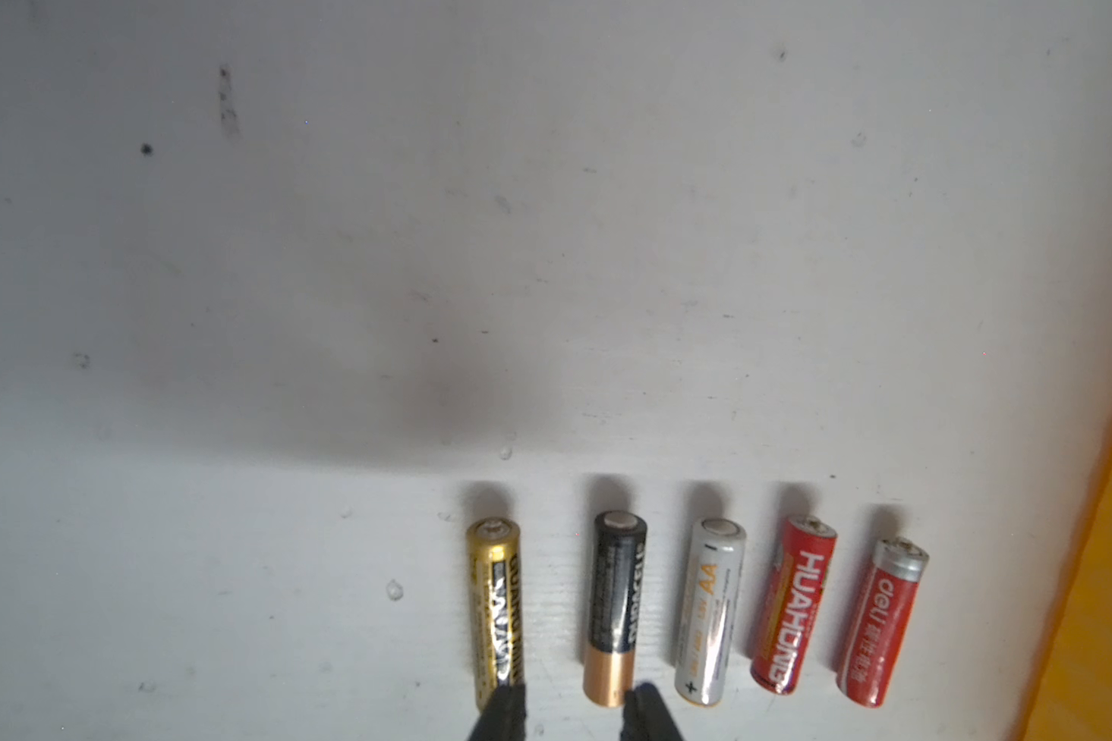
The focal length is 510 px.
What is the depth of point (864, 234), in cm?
13.3
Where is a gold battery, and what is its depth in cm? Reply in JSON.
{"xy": [491, 533], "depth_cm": 12.4}
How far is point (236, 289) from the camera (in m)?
0.111
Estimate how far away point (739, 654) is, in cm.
15.7
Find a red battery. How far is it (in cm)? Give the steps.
Pixel: (805, 546)
Edges: (770, 690), (813, 517)
Apparent span = √((813 - 770)² + (690 - 517)²) = 178 px
True span ≈ 4.9 cm
Distance from the camera = focal length × true span / apparent span = 510 × 4.9 / 178 = 14.0 cm
